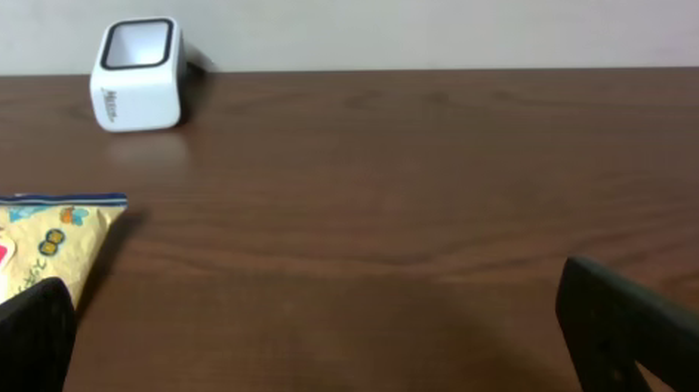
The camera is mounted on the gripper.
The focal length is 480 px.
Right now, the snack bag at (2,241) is 0.292 meters from the gripper tips.
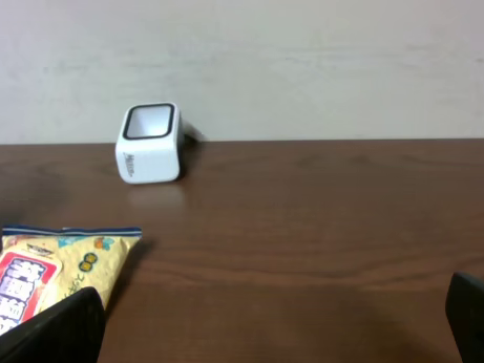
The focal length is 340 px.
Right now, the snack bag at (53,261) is 0.292 meters from the gripper tips.
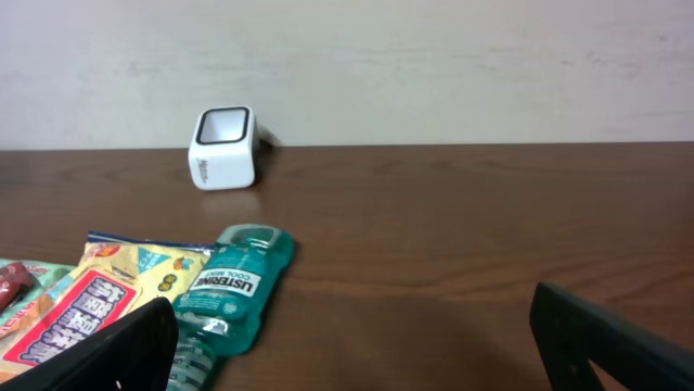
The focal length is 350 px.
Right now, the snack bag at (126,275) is 0.279 meters from the gripper tips.
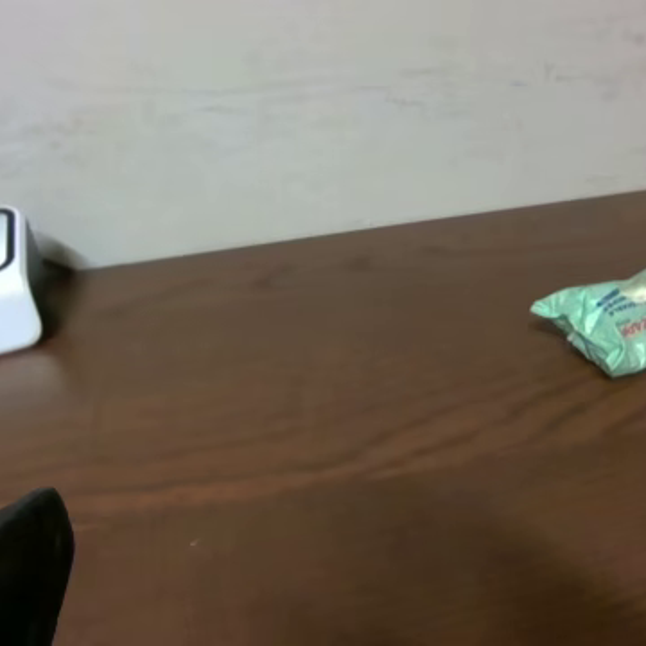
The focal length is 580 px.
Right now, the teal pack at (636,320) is 0.352 meters from the gripper tips.
